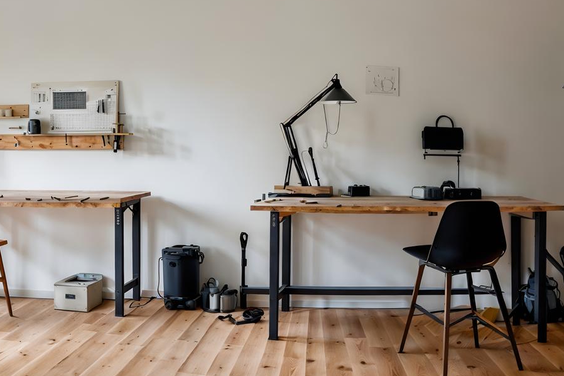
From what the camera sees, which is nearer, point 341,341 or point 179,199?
point 341,341

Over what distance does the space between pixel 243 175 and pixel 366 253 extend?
112 cm

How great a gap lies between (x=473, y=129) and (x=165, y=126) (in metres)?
2.38

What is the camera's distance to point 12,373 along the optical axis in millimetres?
2969

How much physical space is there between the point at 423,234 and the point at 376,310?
2.24 ft

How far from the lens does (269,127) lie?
14.8 feet

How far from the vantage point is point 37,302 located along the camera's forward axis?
14.4 ft

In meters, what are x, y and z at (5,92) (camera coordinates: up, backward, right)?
(0.77, -4.46, -2.26)

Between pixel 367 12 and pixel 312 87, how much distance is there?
72 centimetres

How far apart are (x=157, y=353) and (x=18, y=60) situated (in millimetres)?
2674

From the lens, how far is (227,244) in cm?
457

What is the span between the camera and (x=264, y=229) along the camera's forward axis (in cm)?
454

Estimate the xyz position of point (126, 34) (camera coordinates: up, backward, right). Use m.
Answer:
(1.22, -4.45, -1.24)

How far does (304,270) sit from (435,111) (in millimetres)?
1582

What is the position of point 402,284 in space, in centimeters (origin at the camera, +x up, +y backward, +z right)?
(-73, -464, 91)

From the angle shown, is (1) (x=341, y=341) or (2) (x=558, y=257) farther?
(2) (x=558, y=257)

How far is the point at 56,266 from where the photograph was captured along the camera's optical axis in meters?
4.55

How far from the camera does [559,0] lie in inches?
182

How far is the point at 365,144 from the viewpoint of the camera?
4555mm

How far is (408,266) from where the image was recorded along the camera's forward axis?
4624 millimetres
